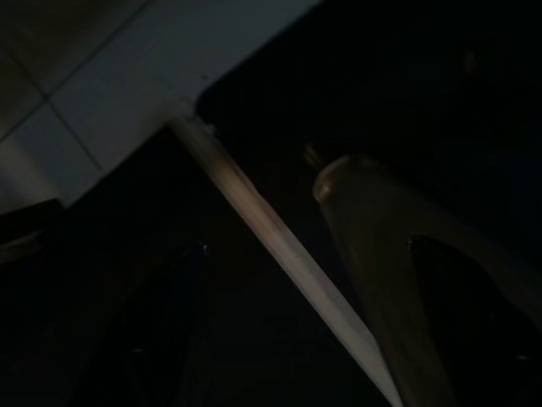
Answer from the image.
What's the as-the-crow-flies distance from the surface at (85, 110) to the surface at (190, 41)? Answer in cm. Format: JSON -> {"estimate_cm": 24.7}
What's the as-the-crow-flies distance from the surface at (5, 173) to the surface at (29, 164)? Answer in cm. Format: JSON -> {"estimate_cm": 6.2}
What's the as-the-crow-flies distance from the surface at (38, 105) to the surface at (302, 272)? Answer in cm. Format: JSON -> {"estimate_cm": 61.9}
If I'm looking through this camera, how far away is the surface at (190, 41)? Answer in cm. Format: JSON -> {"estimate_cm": 60.9}
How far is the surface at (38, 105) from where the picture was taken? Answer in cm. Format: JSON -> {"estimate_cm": 67.4}
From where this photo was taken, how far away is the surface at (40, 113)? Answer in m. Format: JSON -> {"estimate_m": 0.678}
